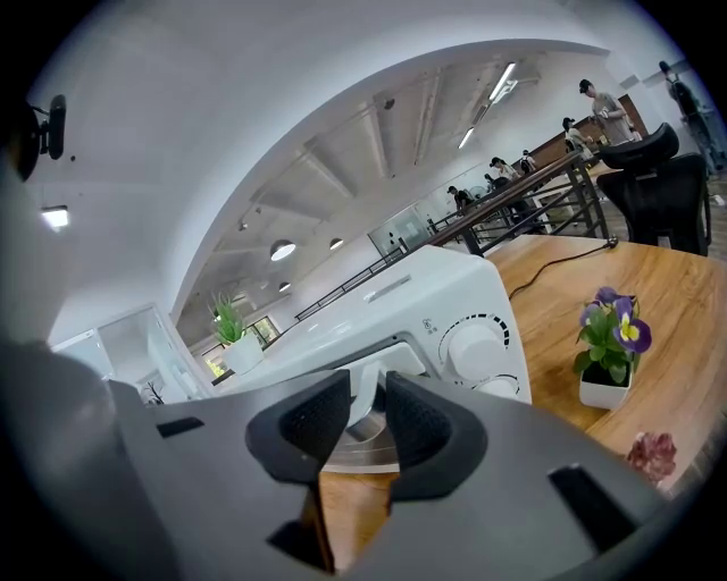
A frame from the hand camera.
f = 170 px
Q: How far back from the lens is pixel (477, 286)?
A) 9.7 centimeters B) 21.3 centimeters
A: A
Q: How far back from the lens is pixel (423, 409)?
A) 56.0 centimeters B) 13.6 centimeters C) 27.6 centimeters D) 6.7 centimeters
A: D
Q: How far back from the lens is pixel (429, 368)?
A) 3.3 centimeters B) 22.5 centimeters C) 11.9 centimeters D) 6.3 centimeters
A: C
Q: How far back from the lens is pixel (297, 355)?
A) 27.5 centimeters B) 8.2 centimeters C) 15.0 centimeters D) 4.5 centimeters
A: C
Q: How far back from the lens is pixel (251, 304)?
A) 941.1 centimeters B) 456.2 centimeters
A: B
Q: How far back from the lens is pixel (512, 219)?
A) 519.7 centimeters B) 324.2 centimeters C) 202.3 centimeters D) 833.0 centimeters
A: C
